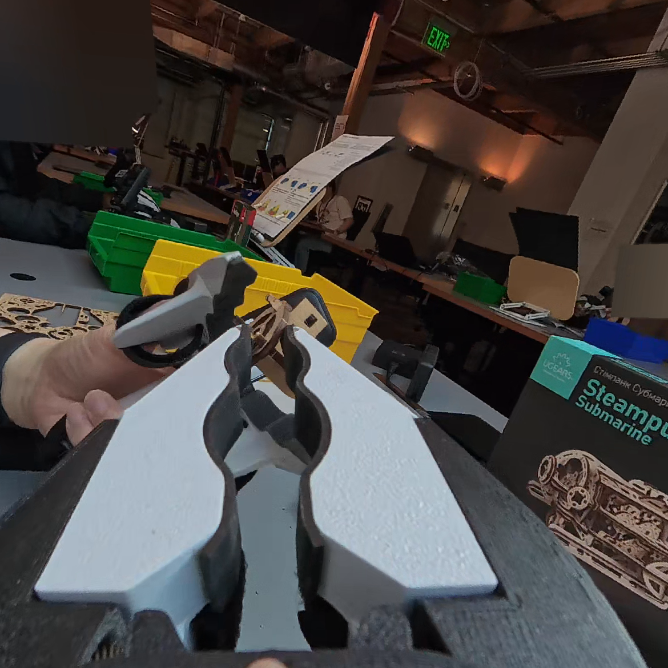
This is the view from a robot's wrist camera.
What's the depth of the surface at column 637, row 146 in this frame? [meters]
Answer: Roughly 4.91 m.
If I'm looking through this camera, how far away is the surface at column 507, row 335? [meters]
Answer: Roughly 2.34 m.
I need the actual distance from the surface at column 301, row 28 to the surface at column 87, row 471, not the on-screen one. [meters]
Answer: Roughly 5.67 m.
the camera and the surface at column 466, row 596 more than 0.14 m apart?
Answer: No.
What depth does the camera see the surface at column 301, row 28 at? [meters]
Answer: Roughly 4.85 m.
Give me the range from the camera to the surface at column 394, row 458. [meters]
Answer: Roughly 0.09 m.
Depth of the surface at column 322, row 215 from the viewer? [meters]
Answer: Roughly 4.52 m.
